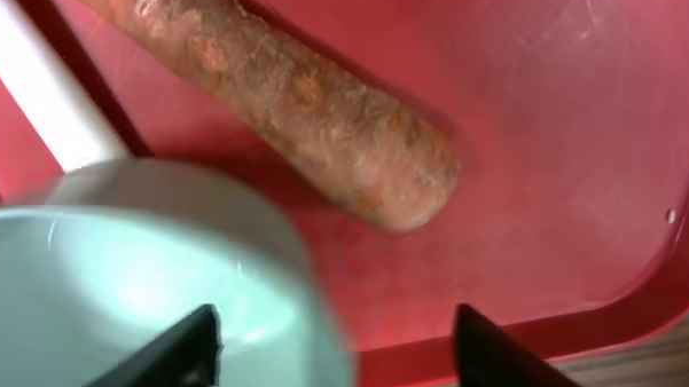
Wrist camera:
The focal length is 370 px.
depth check: the spot at [539, 139] vs the spot at [286, 25], which is farther
Tell me briefly.
=> The spot at [539, 139], I'd say.
Can you estimate how far the spot at [636, 380] is from the orange carrot seen at [304, 100]? No need to be exact. Tell me briefly.
=> Roughly 26cm in a straight line.
Next: the spot at [636, 380] or the spot at [47, 92], which is closer to the camera? Answer in a sentence.
=> That's the spot at [47, 92].
For this image, determine the depth of the orange carrot seen at [304, 100]. No need to be exact. Tell me briefly.
=> About 10cm from the camera.
